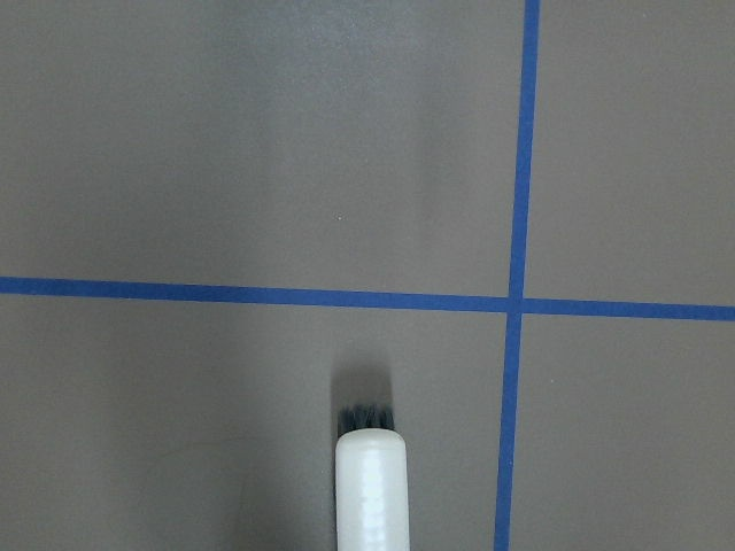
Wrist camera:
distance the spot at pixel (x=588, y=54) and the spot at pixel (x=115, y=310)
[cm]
approx. 33.6cm
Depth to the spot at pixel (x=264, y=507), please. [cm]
approx. 33.1cm
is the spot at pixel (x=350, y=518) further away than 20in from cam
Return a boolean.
false
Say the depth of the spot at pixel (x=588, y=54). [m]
approx. 0.341m
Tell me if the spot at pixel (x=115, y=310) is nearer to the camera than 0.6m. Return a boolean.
true
